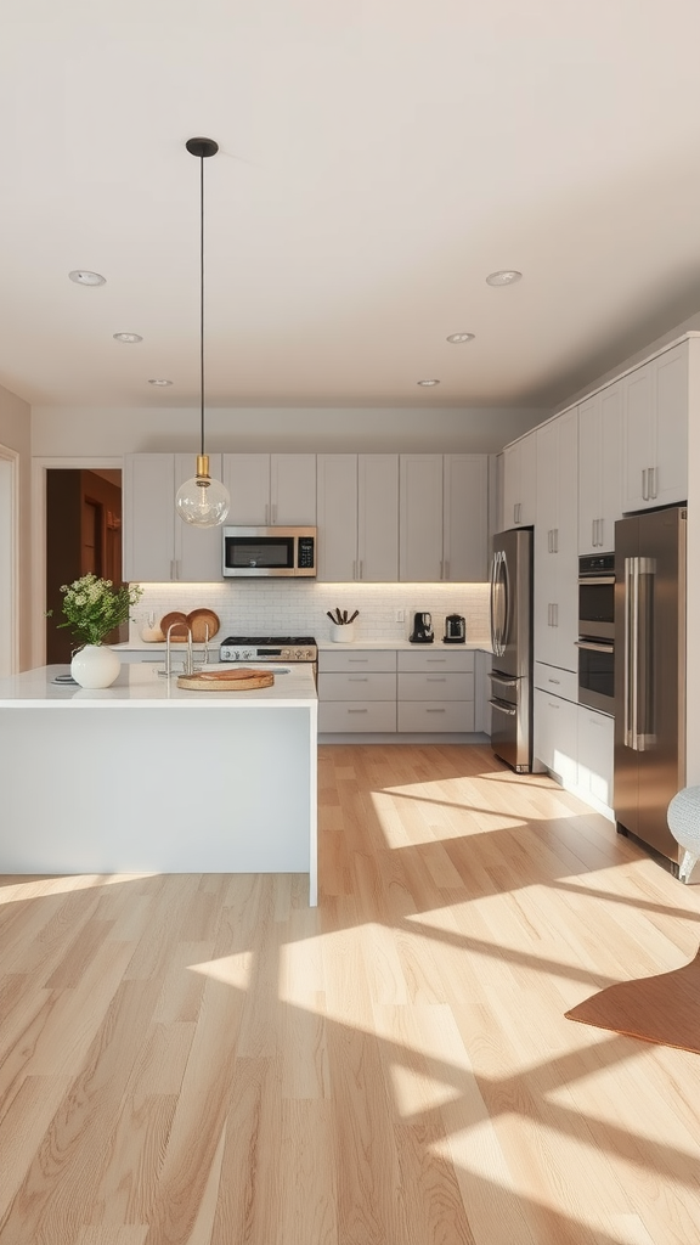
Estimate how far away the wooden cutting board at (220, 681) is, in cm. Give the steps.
Edges: (177, 683), (273, 678)
Actual size: about 37.5 cm
Apparent size = sqrt((273 - 177)^2 + (683 - 678)^2) = 96 px
Focal length: about 830 px
Distance from the camera = focal length * actual size / apparent size = 830 * 37.5 / 96 = 324.2 cm
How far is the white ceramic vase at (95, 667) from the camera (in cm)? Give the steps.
Edges: (70, 667), (120, 667)
Actual size: about 19.8 cm
Apparent size = 120 - 70 = 50 px
Distance from the camera = focal length * actual size / apparent size = 830 * 19.8 / 50 = 328.7 cm
